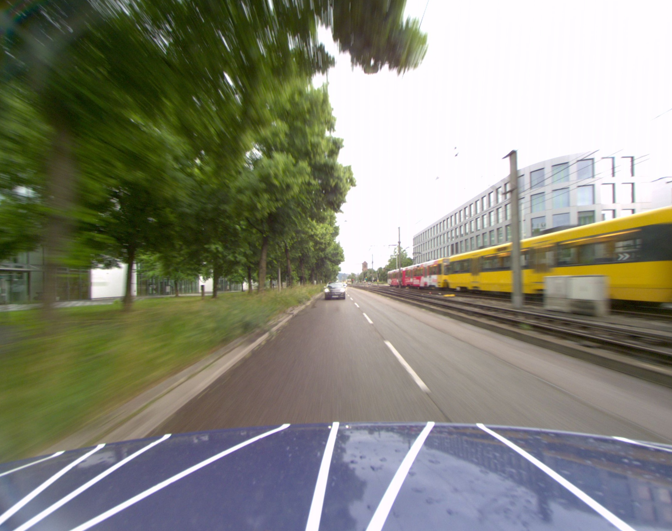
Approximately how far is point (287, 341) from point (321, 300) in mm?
15579

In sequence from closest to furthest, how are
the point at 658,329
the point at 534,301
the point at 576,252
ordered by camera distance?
the point at 658,329 → the point at 576,252 → the point at 534,301

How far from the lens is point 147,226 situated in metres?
12.3

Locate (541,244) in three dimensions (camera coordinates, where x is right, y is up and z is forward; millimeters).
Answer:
(10310, 1017, 14148)

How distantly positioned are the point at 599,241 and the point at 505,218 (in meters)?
38.8

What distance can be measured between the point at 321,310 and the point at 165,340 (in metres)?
10.5

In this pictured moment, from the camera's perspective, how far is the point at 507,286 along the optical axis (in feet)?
55.7

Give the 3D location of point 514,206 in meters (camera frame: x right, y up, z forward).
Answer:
(8.16, 2.67, 13.05)

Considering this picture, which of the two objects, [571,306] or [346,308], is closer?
[571,306]

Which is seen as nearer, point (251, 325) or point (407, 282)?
point (251, 325)

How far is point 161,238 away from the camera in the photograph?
47.6 ft

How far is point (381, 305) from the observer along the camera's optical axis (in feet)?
55.7

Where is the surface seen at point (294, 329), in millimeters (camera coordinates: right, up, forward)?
(-1433, -2235, 9556)

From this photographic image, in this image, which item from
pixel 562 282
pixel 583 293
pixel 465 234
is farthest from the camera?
pixel 465 234

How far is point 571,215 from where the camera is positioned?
39022 mm

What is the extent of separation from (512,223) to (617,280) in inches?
173

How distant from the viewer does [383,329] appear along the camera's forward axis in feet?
30.0

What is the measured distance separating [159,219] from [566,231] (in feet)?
68.6

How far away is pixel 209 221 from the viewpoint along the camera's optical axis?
13382 millimetres

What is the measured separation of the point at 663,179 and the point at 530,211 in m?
19.7

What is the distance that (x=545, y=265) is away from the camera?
13888mm

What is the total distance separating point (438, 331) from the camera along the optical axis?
8.45 metres

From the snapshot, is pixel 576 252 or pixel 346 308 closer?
pixel 576 252
